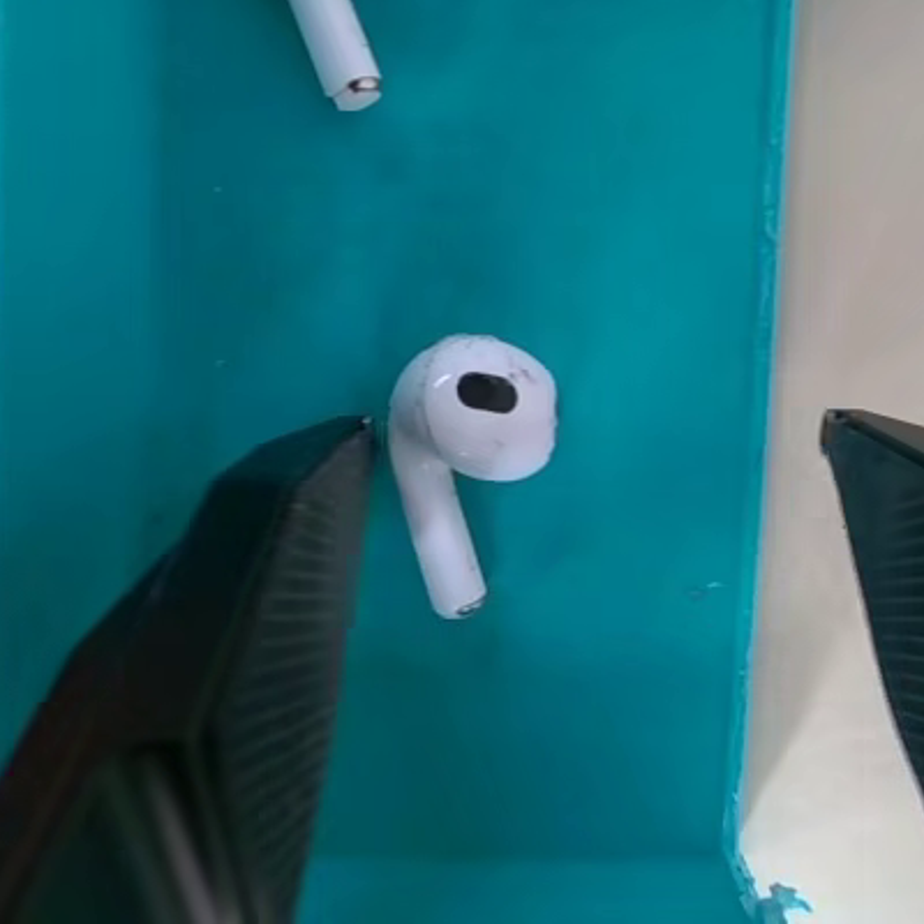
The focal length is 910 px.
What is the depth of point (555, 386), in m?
0.118
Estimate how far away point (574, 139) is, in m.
0.120
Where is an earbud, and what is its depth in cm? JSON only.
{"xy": [472, 410], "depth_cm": 10.7}
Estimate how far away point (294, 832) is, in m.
0.069
